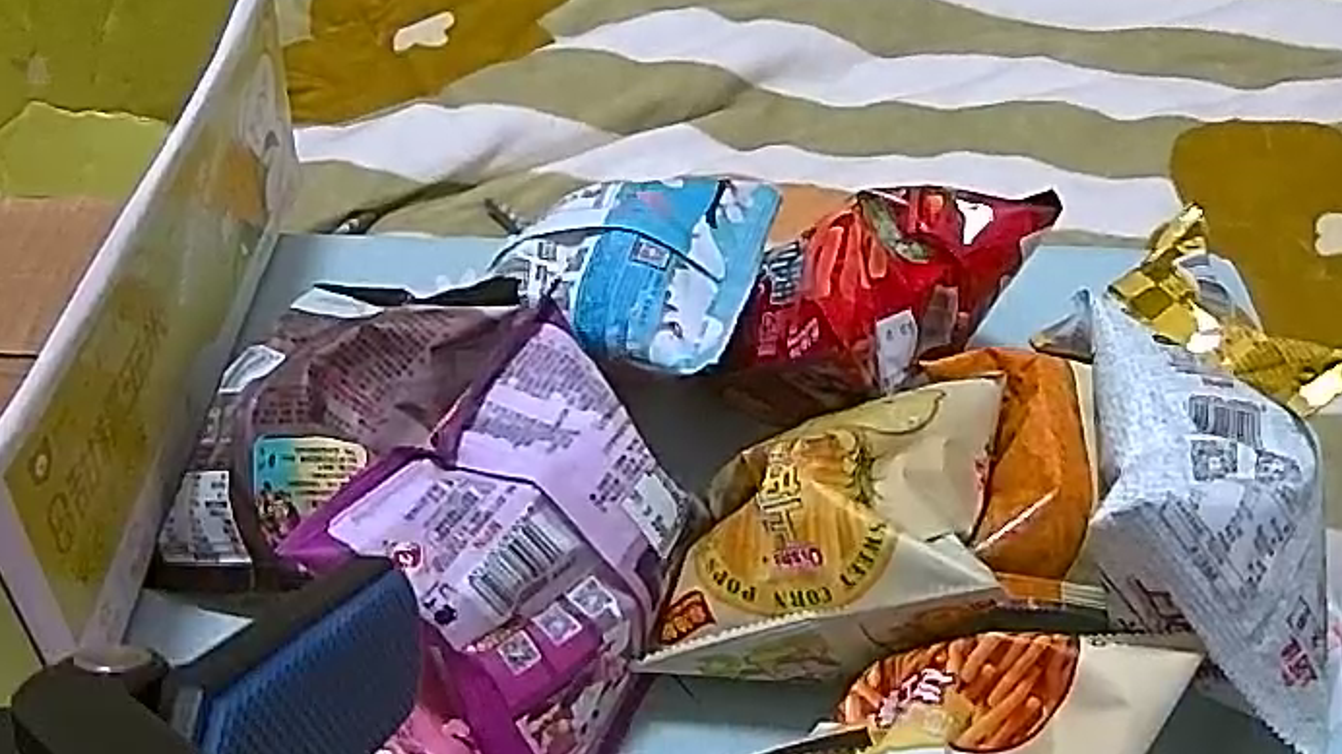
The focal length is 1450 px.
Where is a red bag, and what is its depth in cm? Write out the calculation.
Position in the image: (887, 283)
Edges: (732, 381), (1034, 195)
Size in pixels = √((1034 − 732)² + (381 − 195)²) = 355 px
True size ≈ 12.4 cm
Depth = focal length × true size ÷ size in pixels = 1450 × 12.4 ÷ 355 = 50.6 cm
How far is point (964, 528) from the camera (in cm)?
43.6
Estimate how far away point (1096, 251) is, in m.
0.620
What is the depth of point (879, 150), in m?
0.975
